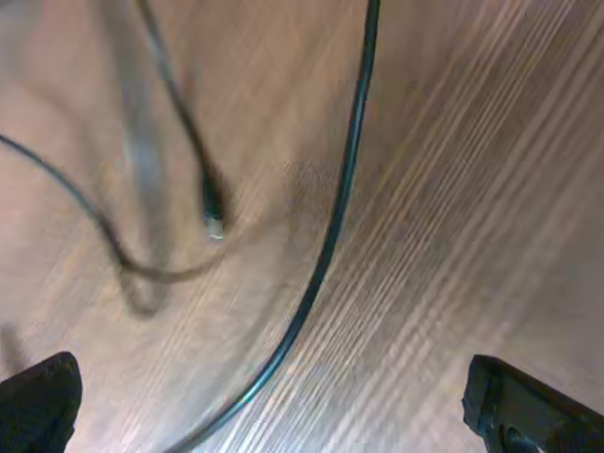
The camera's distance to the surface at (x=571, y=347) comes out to 112 mm.
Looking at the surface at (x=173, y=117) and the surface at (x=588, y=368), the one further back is the surface at (x=173, y=117).
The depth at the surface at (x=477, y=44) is 134 mm.
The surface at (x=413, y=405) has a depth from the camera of 122 mm.
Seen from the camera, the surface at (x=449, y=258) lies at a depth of 126 mm.
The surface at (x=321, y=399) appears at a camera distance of 131 mm.
